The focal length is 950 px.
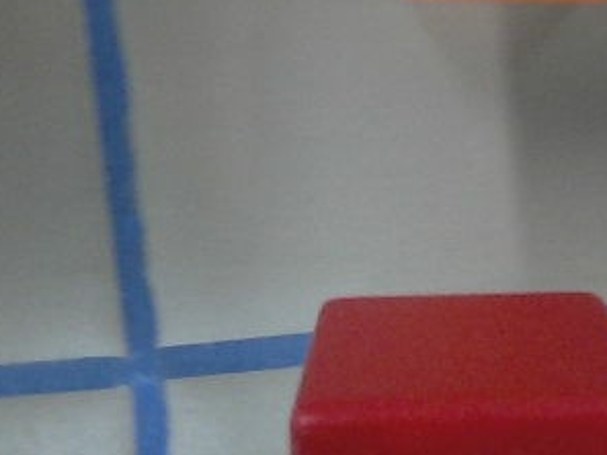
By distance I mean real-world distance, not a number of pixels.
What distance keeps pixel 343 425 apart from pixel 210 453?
6.69 inches

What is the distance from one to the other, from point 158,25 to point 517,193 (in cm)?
10.9

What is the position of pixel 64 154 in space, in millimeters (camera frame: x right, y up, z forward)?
(-66, 21, 274)

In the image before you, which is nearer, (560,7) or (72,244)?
(560,7)

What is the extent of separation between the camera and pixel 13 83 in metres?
0.271

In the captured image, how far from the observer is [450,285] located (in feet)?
0.886

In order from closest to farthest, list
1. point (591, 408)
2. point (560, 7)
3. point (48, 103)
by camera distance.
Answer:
point (591, 408)
point (560, 7)
point (48, 103)

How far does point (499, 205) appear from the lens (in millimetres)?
264

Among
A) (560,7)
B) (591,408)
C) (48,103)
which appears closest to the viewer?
(591,408)

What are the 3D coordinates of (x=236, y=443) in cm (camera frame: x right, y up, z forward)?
(-1.9, -6.3, 28.7)

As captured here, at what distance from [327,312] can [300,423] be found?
0.038 metres

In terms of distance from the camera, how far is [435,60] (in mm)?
257

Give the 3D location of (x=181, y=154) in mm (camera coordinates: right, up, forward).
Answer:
(-34, 20, 270)

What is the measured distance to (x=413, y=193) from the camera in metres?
0.266

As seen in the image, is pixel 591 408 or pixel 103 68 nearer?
pixel 591 408

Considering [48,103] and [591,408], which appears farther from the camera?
[48,103]

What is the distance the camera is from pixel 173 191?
27.3 centimetres

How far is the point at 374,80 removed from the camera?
0.260 meters

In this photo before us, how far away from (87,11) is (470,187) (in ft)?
0.380

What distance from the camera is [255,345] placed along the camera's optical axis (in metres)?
0.280

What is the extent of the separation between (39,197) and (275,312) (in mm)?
74

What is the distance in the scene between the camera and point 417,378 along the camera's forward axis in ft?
0.441

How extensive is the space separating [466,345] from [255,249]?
0.134m
